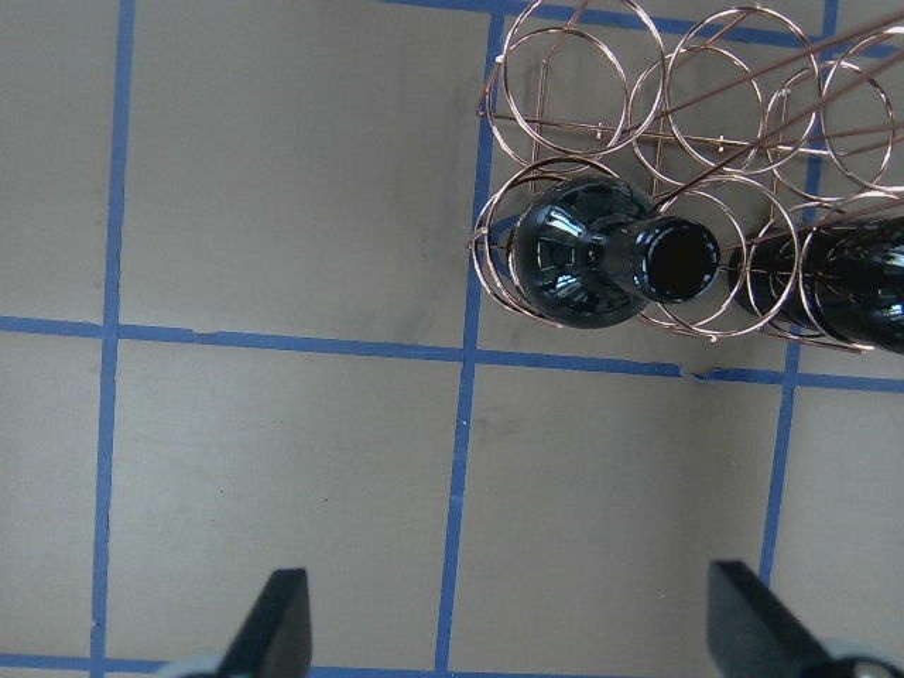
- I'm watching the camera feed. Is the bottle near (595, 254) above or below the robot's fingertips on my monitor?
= Above
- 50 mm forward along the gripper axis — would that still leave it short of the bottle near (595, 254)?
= Yes
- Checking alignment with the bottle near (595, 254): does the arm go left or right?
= right
